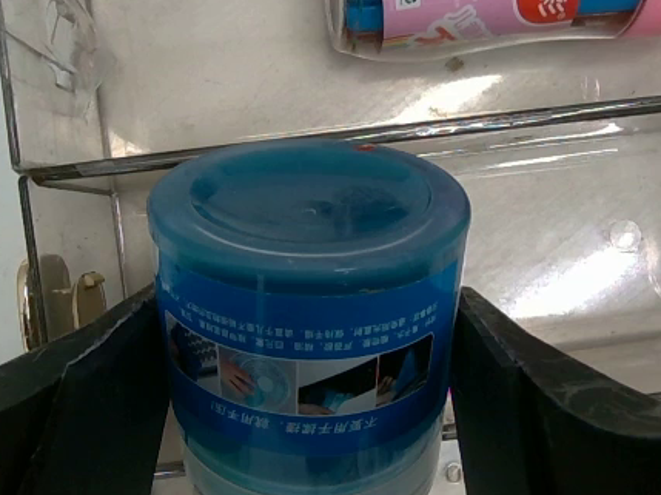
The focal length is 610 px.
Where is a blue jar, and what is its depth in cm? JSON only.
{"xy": [310, 255], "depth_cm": 9.5}
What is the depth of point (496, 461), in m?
0.099
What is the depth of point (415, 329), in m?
0.103
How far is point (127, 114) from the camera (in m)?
0.210
